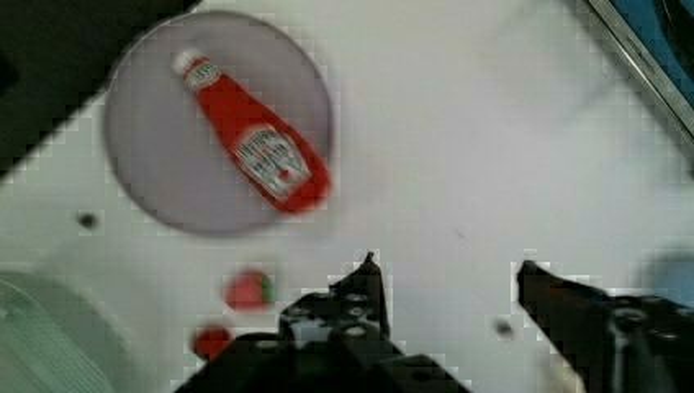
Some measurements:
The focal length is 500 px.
**Give a pixel on a green basket, and its distance along the optical axis in m.**
(45, 344), 0.55 metres

**What's the overall length of the ketchup? A rough figure will do.**
0.21 metres.

